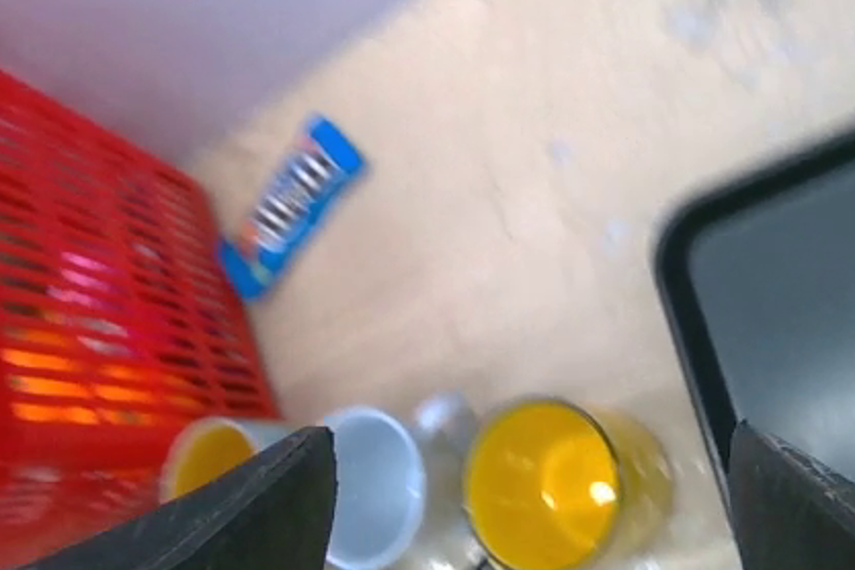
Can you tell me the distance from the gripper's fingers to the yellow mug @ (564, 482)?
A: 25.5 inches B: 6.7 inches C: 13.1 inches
C
